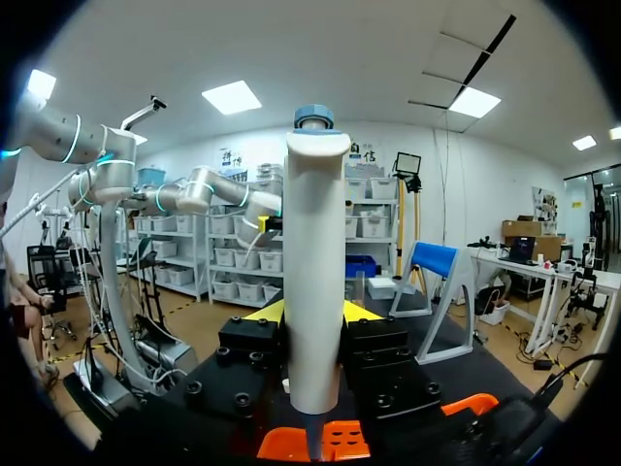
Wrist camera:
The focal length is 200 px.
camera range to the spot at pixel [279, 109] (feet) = 8.0
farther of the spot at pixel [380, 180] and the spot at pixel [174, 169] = spot at pixel [174, 169]
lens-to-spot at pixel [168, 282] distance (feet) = 8.6
